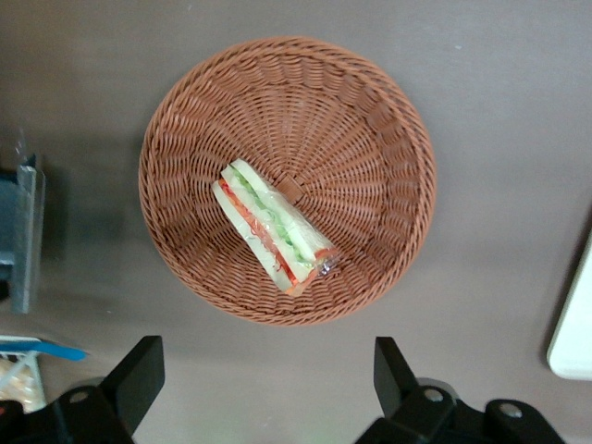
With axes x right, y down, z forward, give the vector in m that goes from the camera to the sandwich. -0.022, 0.000, 0.325
